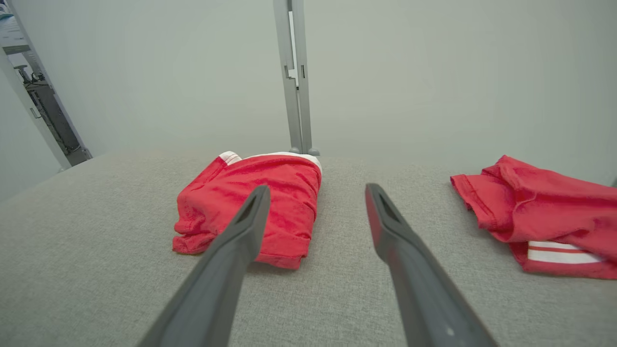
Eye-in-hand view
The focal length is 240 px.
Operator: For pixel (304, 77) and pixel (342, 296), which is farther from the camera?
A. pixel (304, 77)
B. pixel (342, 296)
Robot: A
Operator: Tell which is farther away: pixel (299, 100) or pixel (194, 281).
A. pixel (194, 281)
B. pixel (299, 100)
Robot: B
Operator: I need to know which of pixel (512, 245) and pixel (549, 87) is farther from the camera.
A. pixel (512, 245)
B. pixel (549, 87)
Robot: B
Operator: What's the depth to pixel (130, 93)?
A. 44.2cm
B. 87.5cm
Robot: B
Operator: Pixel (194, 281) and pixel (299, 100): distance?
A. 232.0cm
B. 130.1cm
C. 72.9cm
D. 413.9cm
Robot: C
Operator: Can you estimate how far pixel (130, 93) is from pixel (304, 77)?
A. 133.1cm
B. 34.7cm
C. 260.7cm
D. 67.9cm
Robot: D
